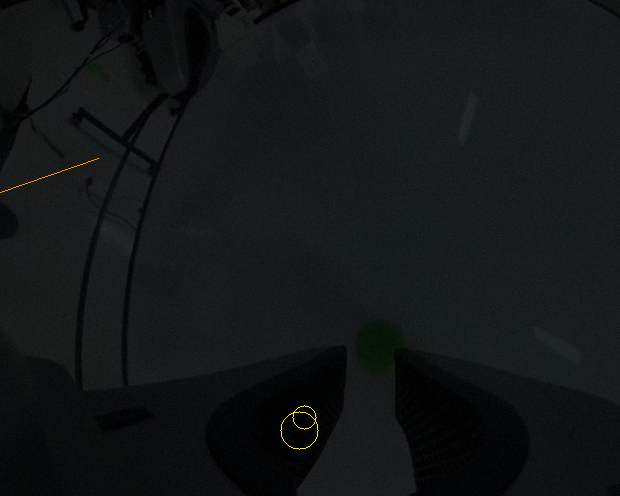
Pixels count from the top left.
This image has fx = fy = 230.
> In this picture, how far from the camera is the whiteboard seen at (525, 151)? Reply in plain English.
Its depth is about 12.1 cm.
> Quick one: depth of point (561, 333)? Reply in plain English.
8.8 cm or so.
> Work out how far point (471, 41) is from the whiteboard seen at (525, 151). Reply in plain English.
Looks like 19.1 cm.
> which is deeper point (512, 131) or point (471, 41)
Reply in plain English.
Probably point (471, 41).
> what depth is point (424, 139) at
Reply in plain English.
17.0 cm.
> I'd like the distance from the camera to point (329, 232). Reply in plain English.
The depth is 19.4 cm.
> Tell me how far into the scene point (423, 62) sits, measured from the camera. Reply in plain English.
About 19.4 cm from the camera.
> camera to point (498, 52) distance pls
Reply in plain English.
Looks like 14.9 cm.
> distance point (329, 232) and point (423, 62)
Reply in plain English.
They're about 23.3 cm apart.
